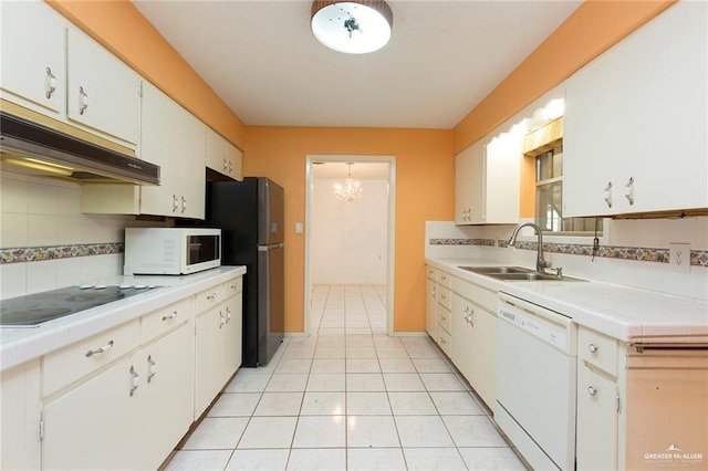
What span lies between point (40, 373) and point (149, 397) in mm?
597

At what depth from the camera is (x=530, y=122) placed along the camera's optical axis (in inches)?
90.2

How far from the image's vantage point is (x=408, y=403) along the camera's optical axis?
2238 mm

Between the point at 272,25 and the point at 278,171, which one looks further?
the point at 278,171

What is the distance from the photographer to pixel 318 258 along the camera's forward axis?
7242 mm

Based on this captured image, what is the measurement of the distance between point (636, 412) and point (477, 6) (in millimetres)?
1910

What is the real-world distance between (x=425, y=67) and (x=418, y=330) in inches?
107

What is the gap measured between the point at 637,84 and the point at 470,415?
6.66 ft

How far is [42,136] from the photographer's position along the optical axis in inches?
37.9

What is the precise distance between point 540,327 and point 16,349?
1875mm

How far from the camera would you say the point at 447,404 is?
2230 millimetres

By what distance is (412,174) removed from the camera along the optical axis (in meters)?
3.65

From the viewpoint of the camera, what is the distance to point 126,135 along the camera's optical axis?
1.64 m

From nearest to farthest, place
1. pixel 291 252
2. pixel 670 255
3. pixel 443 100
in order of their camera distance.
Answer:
pixel 670 255 → pixel 443 100 → pixel 291 252

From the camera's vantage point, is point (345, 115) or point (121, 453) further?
point (345, 115)

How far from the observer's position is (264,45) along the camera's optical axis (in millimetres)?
2006

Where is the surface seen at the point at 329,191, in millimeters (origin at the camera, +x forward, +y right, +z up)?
(7211, -570, 1001)

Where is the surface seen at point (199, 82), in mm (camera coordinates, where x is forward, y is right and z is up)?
(2402, -1178, 1169)

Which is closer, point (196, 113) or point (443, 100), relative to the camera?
point (196, 113)

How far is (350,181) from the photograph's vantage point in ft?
20.0

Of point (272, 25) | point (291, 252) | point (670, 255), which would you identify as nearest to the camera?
point (670, 255)

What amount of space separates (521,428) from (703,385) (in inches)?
31.2

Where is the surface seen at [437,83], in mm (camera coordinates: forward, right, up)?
(2510, 666, 1213)
